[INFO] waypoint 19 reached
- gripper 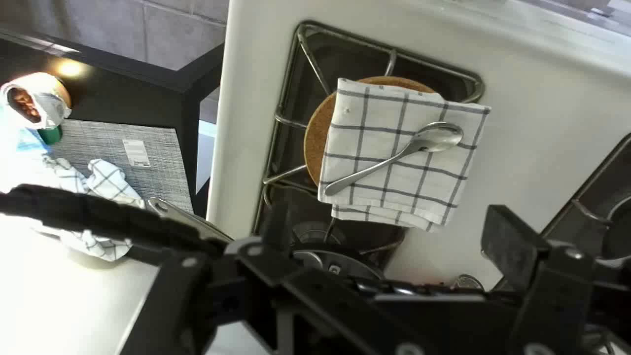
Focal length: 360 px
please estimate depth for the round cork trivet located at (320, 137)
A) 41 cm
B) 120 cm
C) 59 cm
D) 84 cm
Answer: A)
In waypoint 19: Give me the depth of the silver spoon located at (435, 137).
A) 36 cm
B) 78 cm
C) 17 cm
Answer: A)
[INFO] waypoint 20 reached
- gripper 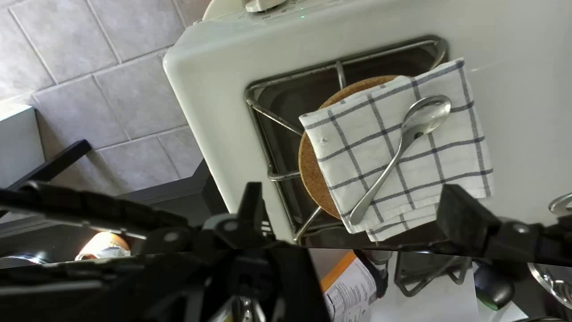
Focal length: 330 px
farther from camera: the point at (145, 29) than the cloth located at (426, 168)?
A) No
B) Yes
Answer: B)
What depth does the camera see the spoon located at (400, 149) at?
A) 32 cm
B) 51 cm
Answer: A)
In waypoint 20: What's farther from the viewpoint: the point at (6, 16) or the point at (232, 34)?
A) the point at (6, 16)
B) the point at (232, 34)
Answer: A)
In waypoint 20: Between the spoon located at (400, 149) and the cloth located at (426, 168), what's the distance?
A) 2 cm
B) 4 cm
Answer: B)
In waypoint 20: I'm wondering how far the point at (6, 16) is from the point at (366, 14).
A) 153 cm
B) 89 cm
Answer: A)
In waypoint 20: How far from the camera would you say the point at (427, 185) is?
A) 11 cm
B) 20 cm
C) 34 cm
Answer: C)
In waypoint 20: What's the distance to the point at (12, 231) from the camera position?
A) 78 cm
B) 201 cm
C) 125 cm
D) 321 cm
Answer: A)
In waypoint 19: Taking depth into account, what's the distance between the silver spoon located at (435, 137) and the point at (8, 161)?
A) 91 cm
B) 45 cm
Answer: A)
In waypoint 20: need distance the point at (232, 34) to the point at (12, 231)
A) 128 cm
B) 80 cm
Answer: B)
